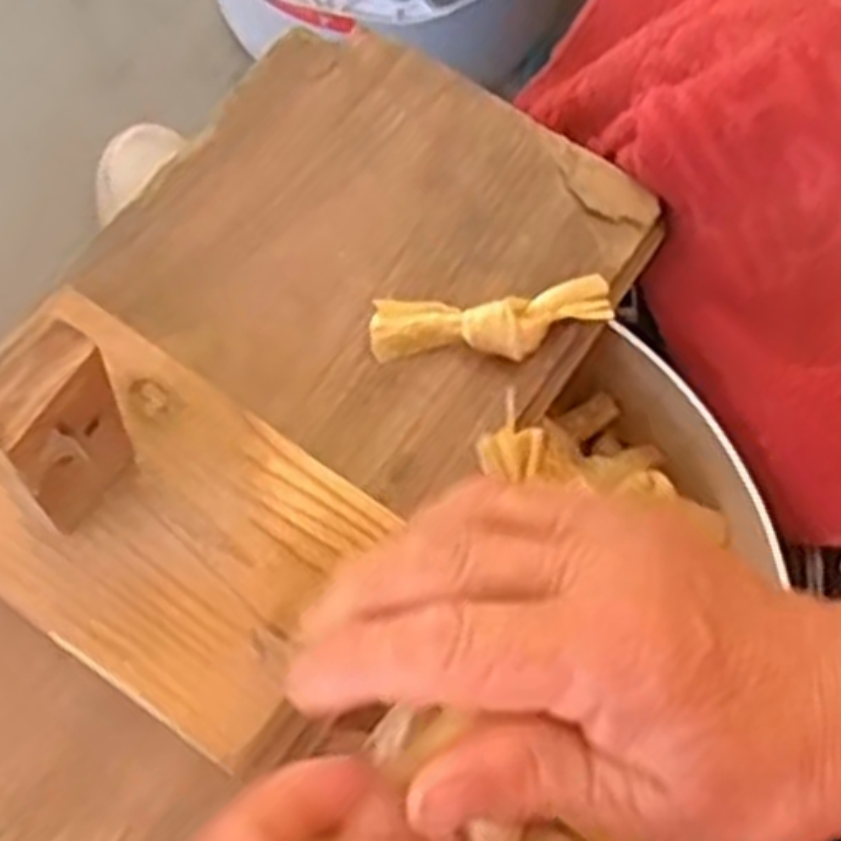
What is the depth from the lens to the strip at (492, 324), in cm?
42.4
